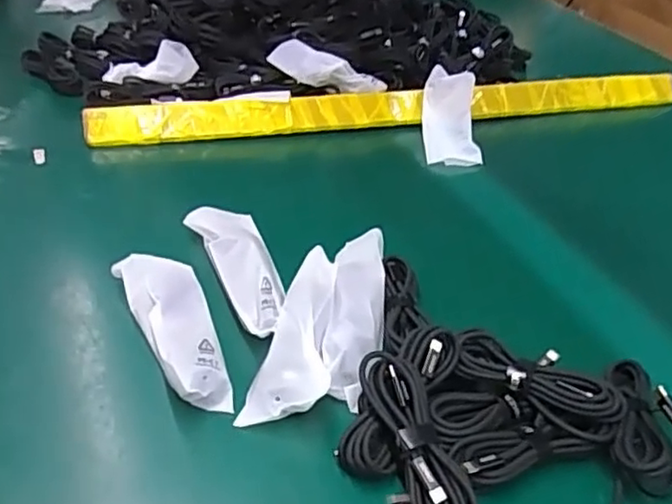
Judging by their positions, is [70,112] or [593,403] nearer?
[593,403]

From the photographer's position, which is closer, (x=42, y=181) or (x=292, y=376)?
(x=292, y=376)

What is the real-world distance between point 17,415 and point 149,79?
47.3cm

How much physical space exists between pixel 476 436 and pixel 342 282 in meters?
0.149

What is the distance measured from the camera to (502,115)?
81.5cm

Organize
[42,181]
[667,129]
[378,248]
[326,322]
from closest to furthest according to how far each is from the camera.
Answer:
[326,322] < [378,248] < [42,181] < [667,129]

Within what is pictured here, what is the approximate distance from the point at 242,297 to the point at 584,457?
25.1cm

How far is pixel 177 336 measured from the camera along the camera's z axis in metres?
0.437

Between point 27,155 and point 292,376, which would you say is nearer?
point 292,376

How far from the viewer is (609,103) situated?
0.853m

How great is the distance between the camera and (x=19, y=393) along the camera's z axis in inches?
16.79

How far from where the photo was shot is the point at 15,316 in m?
0.474

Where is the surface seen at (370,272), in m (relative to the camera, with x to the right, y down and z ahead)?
(0.026, 0.015, 0.490)

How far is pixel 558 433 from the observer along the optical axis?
1.336ft

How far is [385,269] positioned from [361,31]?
0.435m

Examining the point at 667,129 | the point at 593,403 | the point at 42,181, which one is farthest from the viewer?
the point at 667,129

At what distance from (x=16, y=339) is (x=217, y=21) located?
0.570 m

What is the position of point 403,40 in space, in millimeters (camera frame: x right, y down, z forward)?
(90, -283, 870)

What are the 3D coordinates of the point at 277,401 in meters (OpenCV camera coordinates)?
(-0.037, 0.094, 0.406)

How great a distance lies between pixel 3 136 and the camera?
2.220ft

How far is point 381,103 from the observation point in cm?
75.9

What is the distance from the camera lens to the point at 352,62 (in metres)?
0.758

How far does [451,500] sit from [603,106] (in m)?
0.658
